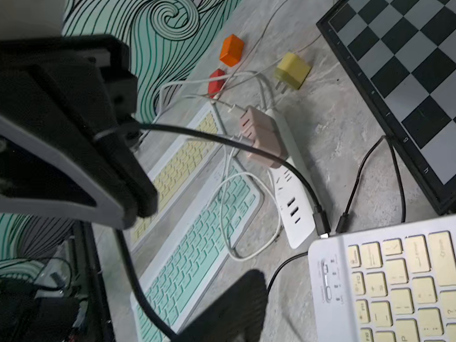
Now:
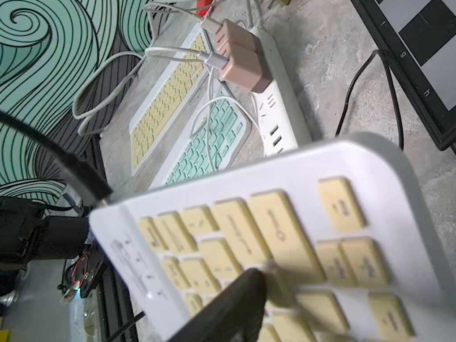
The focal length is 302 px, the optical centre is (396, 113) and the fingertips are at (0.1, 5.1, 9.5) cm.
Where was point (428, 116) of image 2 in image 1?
[428, 189]
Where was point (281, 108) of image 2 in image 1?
[298, 181]
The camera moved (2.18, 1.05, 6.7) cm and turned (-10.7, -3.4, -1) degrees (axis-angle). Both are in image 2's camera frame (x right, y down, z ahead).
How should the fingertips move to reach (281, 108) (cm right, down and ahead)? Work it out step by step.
In image 1: (298, 181)
Lens distortion: small
Corrected for the turn = (298, 181) rotated by (10.7, 3.4, 1) degrees = (319, 121)
Disparity in x = 319 − 281 = 38 px
Pixels from centre = 319 − 396 = -77 px
Depth = (focal length × move right − pixels from centre × move ahead) / disparity = (302 × 2.18 − (-77) × 6.7) / 38 = (658.36 − (-515.9)) / 38 = 1174.26 / 38 = 30.9 cm
Right of the camera = (x − centre x) × depth / focal length = (281 − 396) × 30.9 / 302 = -11.8 cm
Down from the camera = (y − centre y) × depth / focal length = (108 − 113) × 30.9 / 302 = -0.5 cm
Offset = (right, down, depth) − fingertips = (-11.8, -0.5, 30.9) − (0.1, 5.1, 9.5) = (-11.9, -5.6, 21.4) cm
Is that point where the fingertips would close? no
